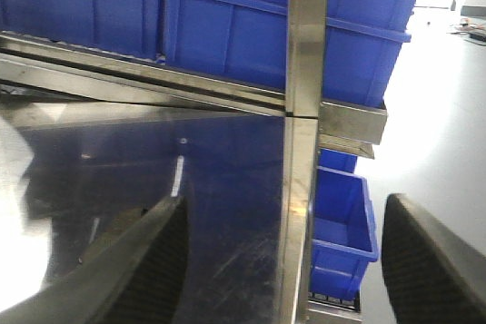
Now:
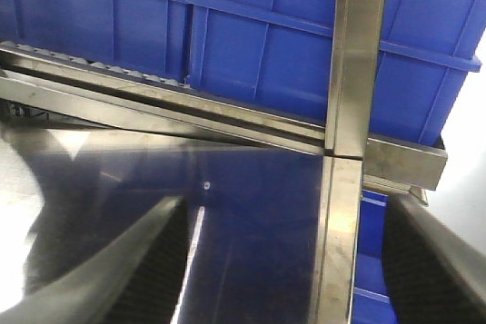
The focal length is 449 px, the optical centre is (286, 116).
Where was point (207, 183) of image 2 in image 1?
[184, 139]
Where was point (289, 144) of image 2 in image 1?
[255, 109]
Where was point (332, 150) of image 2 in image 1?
[291, 112]
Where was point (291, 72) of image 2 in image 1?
[254, 47]
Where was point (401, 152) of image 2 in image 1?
[351, 113]
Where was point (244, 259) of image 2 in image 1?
[220, 189]
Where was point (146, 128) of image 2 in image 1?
[128, 99]
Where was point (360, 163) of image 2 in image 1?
[315, 121]
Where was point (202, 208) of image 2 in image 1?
[181, 156]
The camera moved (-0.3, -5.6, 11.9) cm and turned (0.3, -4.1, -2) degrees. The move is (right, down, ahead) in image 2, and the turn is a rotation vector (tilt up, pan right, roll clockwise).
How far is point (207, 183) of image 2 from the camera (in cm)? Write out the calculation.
Match in image 1: (184, 139)
Lens distortion: small
Without the rotation = (184, 139) rotated by (-0.3, 4.1, 2) degrees = (217, 138)
Disparity in y = 138 - 183 = -45 px
Pixels from centre = 138 - 116 = 22 px
Depth = (focal length * move down - pixels from centre * move ahead) / disparity = (449 * (-5.6) - 22 * 11.9) / (-45) = (-2514.4 - 261.8) / (-45) = -2776.2 / (-45) = 61.7 cm
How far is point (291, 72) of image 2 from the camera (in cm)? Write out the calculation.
Match in image 1: (254, 47)
Lens distortion: small
Without the rotation = (254, 47) rotated by (-0.3, 4.1, 2) degrees = (289, 49)
Disparity in y = 49 - 72 = -23 px
Pixels from centre = 49 - 116 = -67 px
Depth = (focal length * move down - pixels from centre * move ahead) / disparity = (449 * (-5.6) - (-67) * 11.9) / (-23) = (-2514.4 - (-797.3)) / (-23) = -1717.1 / (-23) = 74.7 cm
